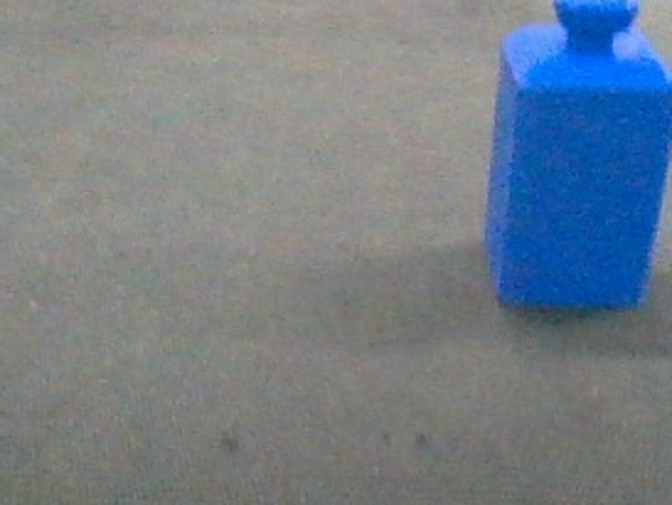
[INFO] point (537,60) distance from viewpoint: 28.1 cm.
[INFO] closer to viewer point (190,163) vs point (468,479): Point (468,479).
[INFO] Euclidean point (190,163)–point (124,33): 22.6 cm.
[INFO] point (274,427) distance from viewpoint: 24.8 cm.
